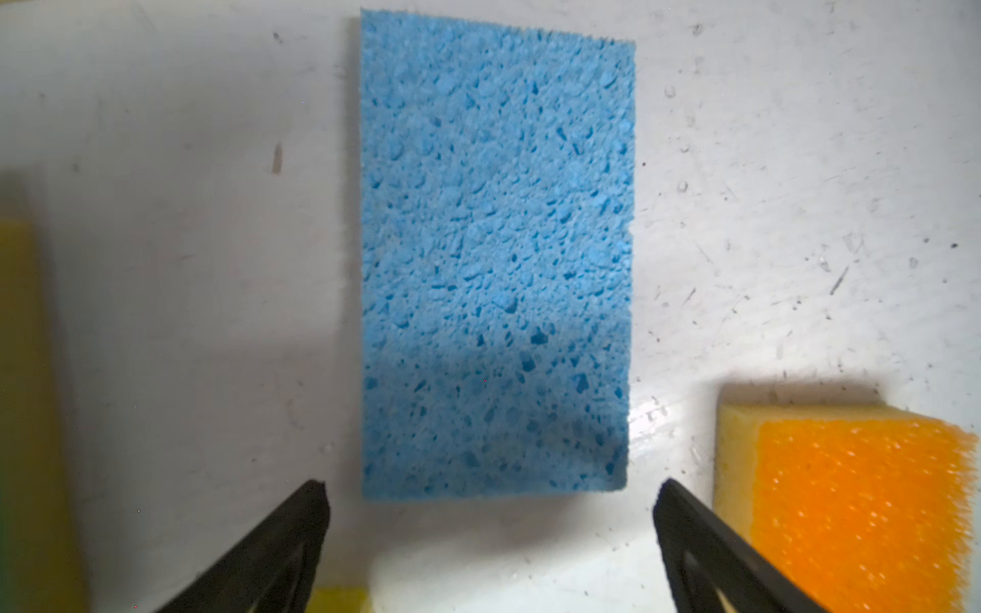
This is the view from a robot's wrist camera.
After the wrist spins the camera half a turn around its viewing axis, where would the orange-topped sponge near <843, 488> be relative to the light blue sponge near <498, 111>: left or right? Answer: left
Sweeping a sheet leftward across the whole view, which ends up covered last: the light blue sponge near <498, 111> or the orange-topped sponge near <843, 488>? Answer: the light blue sponge
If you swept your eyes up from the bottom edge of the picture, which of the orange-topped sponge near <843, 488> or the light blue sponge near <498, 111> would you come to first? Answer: the orange-topped sponge
